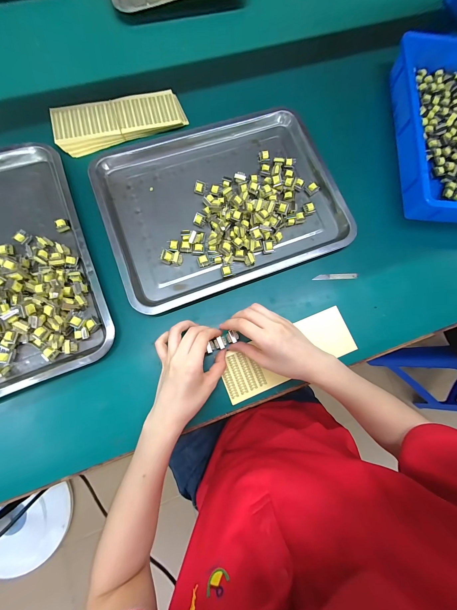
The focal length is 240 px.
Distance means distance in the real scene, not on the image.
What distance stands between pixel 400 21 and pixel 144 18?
53.0 centimetres

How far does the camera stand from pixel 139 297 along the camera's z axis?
37.1 centimetres

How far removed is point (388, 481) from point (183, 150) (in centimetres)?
54.8

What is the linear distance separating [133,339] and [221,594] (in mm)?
286

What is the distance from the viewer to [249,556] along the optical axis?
0.23 m

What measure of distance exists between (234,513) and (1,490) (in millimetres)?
322

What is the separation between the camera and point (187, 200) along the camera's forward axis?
42.2cm

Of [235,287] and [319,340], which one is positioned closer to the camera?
[235,287]

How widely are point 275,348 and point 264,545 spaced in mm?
191

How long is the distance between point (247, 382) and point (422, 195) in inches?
15.80

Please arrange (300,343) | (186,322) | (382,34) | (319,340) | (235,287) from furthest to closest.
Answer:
(382,34) → (319,340) → (235,287) → (186,322) → (300,343)

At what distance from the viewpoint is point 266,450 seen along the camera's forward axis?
0.35 metres

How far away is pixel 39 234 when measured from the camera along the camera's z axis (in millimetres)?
388

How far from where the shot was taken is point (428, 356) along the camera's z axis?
76.9 cm

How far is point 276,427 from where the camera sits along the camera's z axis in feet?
1.42

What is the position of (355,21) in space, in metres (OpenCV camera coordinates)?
(0.270, -0.602, 0.511)

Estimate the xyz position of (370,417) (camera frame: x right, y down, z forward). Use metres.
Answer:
(0.189, 0.150, 0.320)

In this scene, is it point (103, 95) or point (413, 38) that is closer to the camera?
point (413, 38)

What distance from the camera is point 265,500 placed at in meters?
0.27

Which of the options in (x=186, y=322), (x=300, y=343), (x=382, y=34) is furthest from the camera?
(x=382, y=34)

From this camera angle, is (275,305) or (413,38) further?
(413,38)

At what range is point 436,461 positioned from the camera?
23.8 centimetres

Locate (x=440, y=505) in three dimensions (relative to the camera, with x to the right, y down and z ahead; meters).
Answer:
(0.164, 0.155, 0.186)
